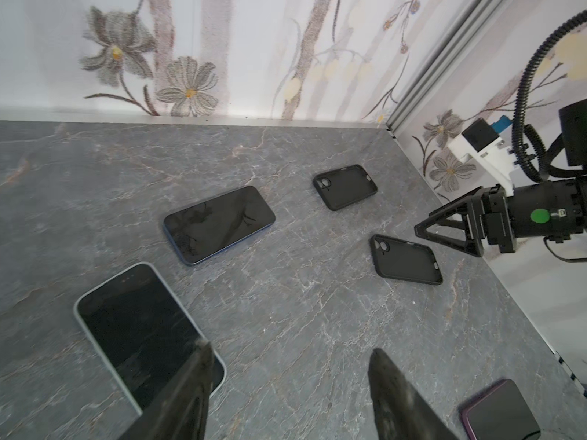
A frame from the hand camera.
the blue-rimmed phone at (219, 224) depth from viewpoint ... 13.1 in
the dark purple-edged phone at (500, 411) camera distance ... 14.4 in
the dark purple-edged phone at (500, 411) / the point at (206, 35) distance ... 26.9 in
